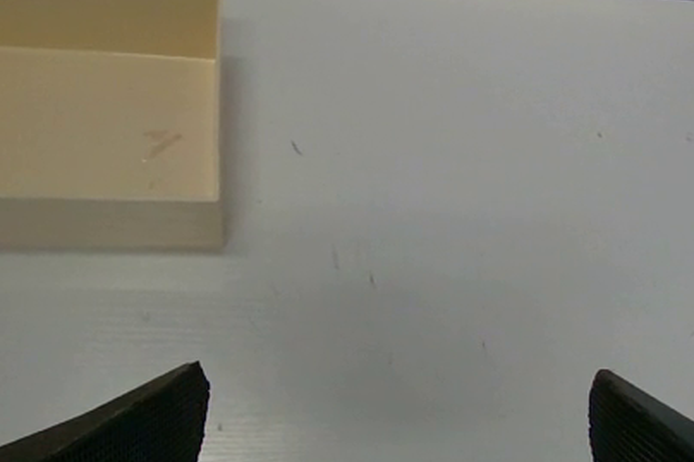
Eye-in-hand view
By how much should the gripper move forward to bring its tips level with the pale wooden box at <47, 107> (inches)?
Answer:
Roughly 11.3 inches
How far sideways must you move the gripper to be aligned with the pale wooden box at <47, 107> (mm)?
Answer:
Left: 241 millimetres
